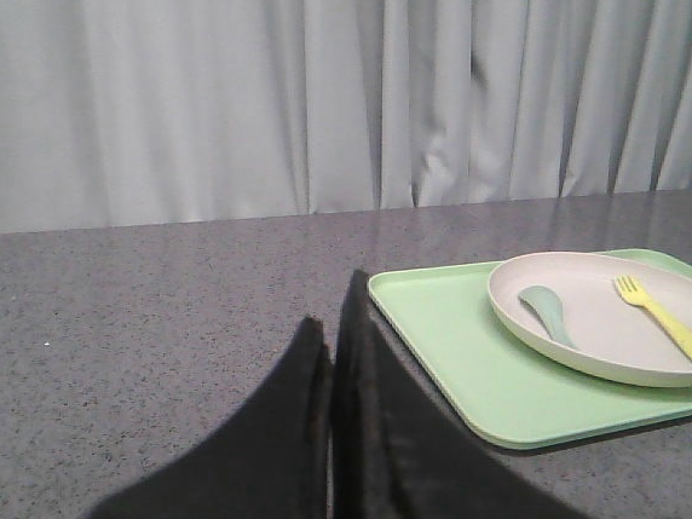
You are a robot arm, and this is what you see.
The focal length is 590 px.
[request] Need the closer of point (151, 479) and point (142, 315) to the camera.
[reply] Point (151, 479)
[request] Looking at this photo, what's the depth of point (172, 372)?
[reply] 0.474 m
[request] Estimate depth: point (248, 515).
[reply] 0.058 m
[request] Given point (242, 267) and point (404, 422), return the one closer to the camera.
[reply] Point (404, 422)
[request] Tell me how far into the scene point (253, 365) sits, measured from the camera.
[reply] 0.487 m
